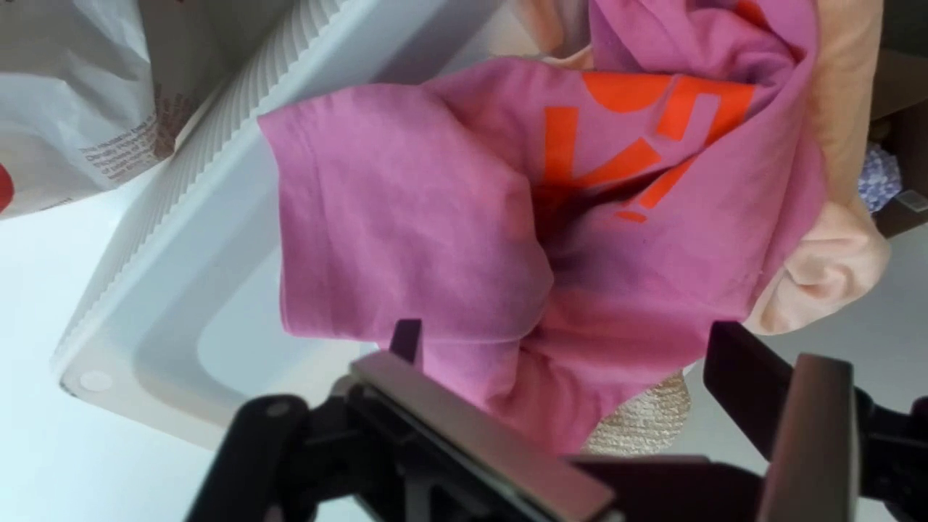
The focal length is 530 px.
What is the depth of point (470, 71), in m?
0.187
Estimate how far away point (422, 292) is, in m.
0.183
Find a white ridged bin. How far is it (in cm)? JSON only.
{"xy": [174, 305], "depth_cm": 24.3}
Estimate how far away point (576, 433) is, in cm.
23.3
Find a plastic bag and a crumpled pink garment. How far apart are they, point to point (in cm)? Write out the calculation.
Plastic bag: at (80, 101), depth: about 22.7 cm
Crumpled pink garment: at (420, 218), depth: about 18.1 cm
Gap in the image plane: about 15.8 cm
Depth gap = 22.7 - 18.1 = 4.6 cm
Distance = sqrt(gap in the image plane^2 + depth gap^2) = sqrt(15.8^2 + 4.6^2) = 16.5 cm
